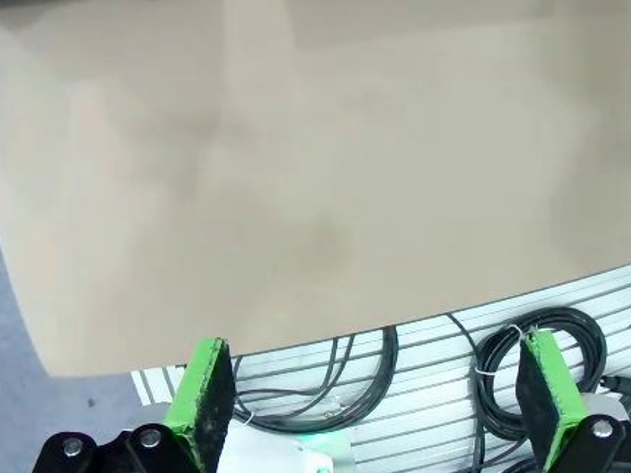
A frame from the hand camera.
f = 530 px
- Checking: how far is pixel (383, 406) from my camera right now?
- around 61.4 centimetres
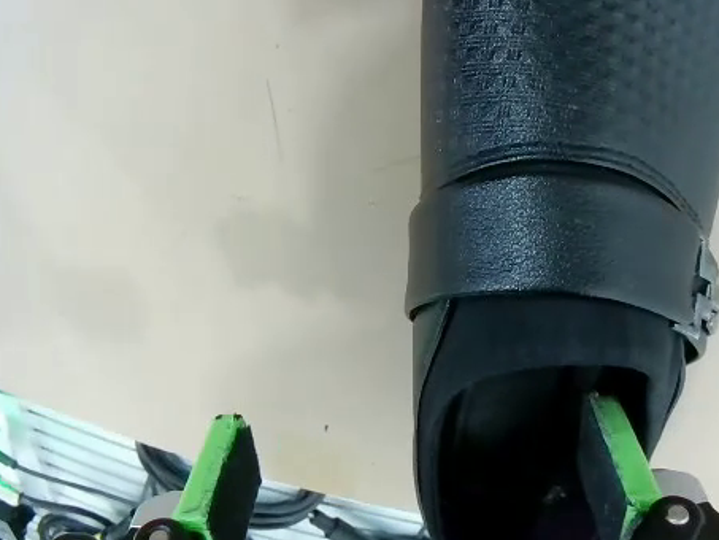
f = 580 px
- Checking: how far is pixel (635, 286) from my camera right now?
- around 9.9 centimetres
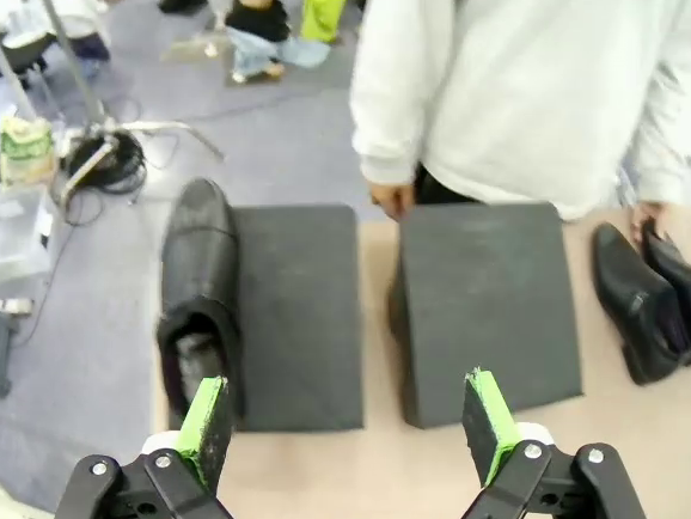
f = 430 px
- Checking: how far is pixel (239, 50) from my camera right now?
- around 189.5 centimetres
